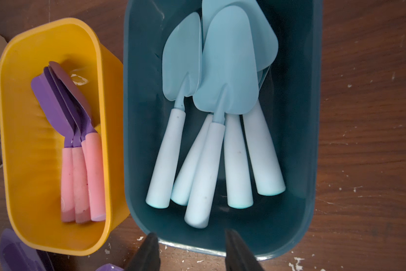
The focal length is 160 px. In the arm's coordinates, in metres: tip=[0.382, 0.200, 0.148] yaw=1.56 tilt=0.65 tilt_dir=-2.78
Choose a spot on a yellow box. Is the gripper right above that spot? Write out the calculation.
Yellow box: at (19, 127)
Where the gripper would land: (207, 209)
Error right in the picture ≈ -0.270 m
Error up in the picture ≈ 0.094 m
Picture right, in the arm's axes = (cos(yaw), sin(yaw)) = (cos(1.56), sin(1.56)) = (0.011, 1.000)
Picture up, in the arm's axes = (-sin(yaw), cos(yaw)) = (-1.000, 0.011)
Move = error right × picture right + error up × picture up = -0.270 × (0.011, 1.000) + 0.094 × (-1.000, 0.011) = (-0.097, -0.269) m
Target = tip + move = (0.382, 0.200) + (-0.097, -0.269) = (0.285, -0.069) m
Distance to move = √((-0.097)² + (-0.269)²) = 0.286 m
Lined up (within 0.02 m)? 0.286 ≥ 0.02, so no
